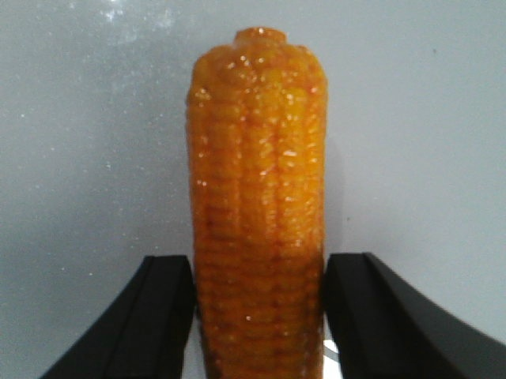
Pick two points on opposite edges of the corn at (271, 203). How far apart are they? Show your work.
Physical span ≈ 3.6 cm
Opposite edges: (191, 203), (322, 203)
Span in pixels = 322 - 191 = 131 px
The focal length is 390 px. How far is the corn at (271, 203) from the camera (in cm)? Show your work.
Depth = focal length · physical span / span in pixels = 390 · 3.6 / 131 = 10.7 cm
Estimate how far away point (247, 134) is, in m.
0.100
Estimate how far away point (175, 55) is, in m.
0.150
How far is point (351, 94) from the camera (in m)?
0.152
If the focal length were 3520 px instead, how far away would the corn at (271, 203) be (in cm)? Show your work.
Depth = focal length · physical span / span in pixels = 3520 · 3.6 / 131 = 96.7 cm
